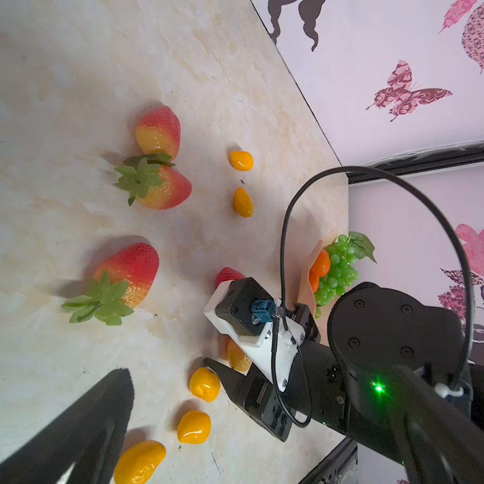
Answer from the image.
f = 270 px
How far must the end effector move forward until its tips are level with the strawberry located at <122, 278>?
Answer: 95 millimetres along the approach axis.
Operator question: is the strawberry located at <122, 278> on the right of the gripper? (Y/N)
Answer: N
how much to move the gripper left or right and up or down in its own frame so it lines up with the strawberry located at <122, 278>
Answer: It's 94 millimetres to the left and 26 millimetres down in the gripper's frame.
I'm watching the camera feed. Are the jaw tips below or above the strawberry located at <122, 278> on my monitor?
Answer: The jaw tips appear below the strawberry located at <122, 278> in the photo.
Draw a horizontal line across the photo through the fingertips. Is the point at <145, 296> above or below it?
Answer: The point at <145, 296> appears above the fingertips in the photo.
